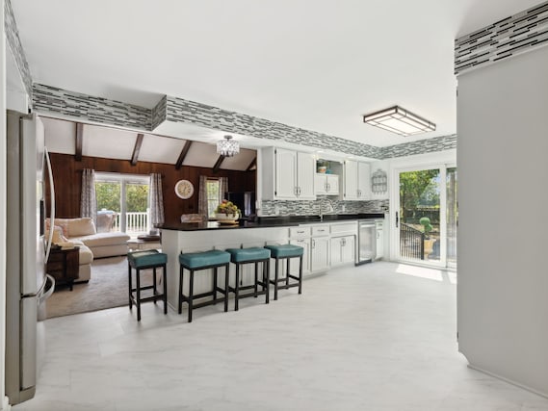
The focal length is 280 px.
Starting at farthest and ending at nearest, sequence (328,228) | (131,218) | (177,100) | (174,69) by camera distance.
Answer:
(131,218), (328,228), (177,100), (174,69)

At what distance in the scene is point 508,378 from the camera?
1.89 metres

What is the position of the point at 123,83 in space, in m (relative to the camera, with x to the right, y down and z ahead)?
(-1.59, -1.29, 2.93)

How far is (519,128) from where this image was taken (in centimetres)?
183

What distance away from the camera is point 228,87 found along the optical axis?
3007 mm

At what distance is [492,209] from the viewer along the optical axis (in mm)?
1948

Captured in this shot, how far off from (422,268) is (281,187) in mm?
3102

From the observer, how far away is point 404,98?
10.9 feet

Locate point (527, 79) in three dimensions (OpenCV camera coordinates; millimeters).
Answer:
(1587, -792, 1808)

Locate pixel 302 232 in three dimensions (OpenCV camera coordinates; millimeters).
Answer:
(443, 418, 4385)

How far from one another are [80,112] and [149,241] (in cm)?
444

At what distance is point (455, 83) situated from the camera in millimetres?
2916

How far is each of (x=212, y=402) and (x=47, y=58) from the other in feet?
10.0

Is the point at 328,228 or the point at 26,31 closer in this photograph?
the point at 26,31

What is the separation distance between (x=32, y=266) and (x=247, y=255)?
2000 mm

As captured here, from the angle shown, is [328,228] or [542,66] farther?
[328,228]

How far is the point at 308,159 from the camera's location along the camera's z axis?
5.20m

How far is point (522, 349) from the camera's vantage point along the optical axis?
6.01 feet

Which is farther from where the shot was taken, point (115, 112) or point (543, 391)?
point (115, 112)

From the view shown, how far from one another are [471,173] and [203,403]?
7.60 ft

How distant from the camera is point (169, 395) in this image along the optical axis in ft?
5.59

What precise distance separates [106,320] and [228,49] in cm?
283

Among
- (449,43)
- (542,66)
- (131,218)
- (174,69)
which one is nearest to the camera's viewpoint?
(542,66)
